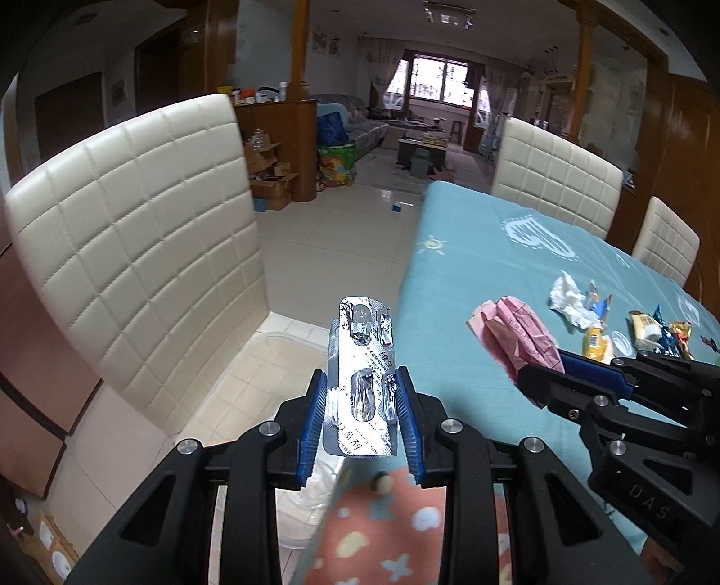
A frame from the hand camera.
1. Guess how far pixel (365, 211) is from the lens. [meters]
2.08
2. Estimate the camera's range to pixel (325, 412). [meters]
0.11
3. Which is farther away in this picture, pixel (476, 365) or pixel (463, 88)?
pixel (463, 88)
